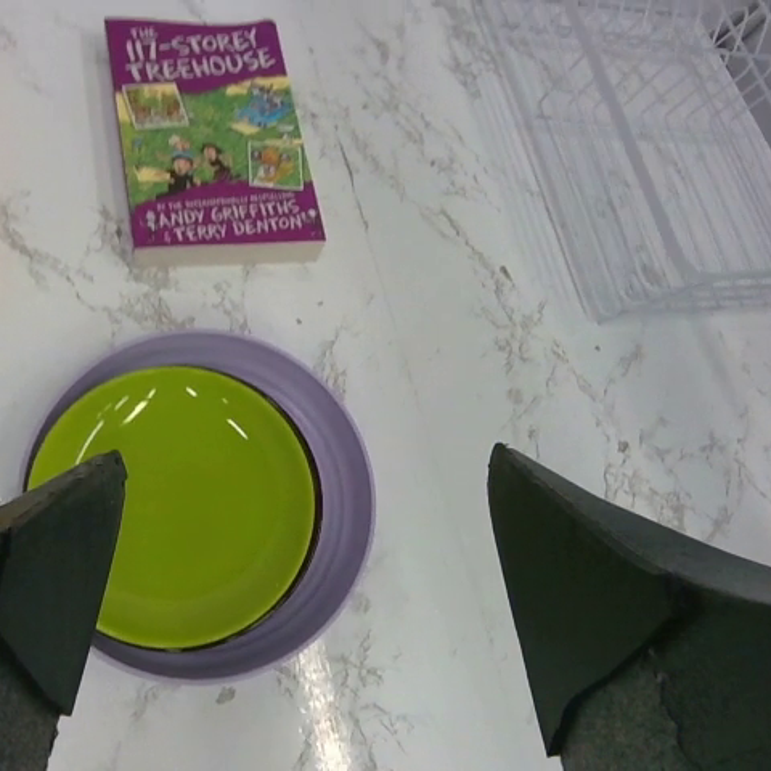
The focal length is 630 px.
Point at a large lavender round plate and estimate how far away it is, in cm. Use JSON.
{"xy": [304, 614], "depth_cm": 35.4}
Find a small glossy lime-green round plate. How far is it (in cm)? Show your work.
Position in the image: (217, 526)
Opposite edges: (124, 377), (244, 628)
Apparent span = √((244 − 124)² + (628 − 377)²) = 278 px
Actual span ≈ 15.1 cm
Distance = focal length × actual span / apparent span = 630 × 15.1 / 278 = 34.2 cm
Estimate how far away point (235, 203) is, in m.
0.427
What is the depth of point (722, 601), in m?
0.064
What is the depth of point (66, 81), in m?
0.455
